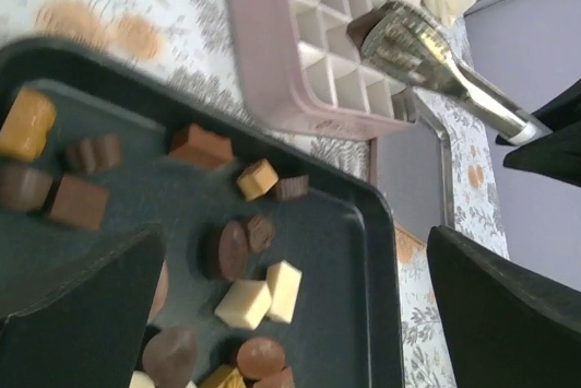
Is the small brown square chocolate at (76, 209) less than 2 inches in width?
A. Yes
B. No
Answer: A. Yes
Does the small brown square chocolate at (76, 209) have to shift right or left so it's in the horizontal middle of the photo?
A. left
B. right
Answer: B. right
